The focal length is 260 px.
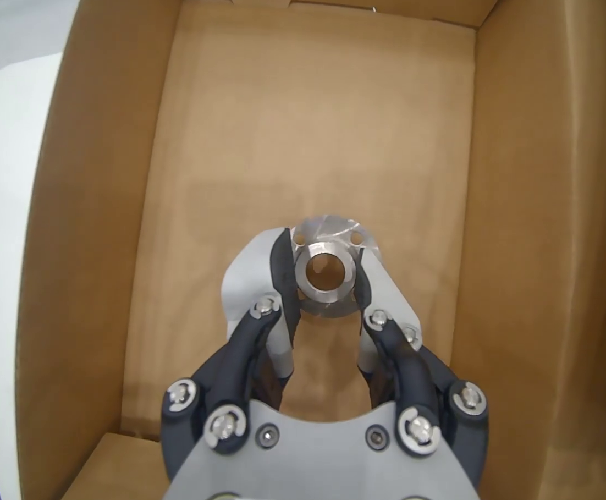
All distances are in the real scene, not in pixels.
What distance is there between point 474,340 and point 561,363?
2.03 inches

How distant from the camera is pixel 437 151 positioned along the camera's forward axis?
0.553 ft

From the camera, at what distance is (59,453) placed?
12.1 centimetres

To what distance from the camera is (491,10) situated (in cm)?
16.0

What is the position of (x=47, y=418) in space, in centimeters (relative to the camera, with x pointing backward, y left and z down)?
(-11.4, 11.9, 7.8)

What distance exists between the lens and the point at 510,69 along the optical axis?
0.146 metres

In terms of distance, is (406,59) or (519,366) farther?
(406,59)

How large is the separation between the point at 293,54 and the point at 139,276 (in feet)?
0.589

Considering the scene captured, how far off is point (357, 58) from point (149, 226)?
0.178 metres

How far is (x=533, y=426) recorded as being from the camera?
0.353ft

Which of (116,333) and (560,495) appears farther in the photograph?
(116,333)

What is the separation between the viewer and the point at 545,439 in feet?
0.331

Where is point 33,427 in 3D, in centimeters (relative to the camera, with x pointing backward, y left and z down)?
(-10.7, 12.0, 7.8)

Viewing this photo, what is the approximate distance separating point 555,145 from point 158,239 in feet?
0.754

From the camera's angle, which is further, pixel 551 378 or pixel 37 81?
pixel 37 81

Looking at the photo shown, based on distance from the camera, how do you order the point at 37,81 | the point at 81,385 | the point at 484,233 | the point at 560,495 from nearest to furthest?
the point at 560,495 → the point at 81,385 → the point at 484,233 → the point at 37,81

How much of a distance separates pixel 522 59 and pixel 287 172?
0.152 metres

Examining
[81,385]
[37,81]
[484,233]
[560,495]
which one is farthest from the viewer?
[37,81]

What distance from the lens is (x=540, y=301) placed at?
0.115m

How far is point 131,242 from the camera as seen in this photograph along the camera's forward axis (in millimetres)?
160

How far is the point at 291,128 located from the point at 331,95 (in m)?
0.034

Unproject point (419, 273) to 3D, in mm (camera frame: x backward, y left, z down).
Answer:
(-167, -76, 15)

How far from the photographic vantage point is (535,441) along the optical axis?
0.344ft
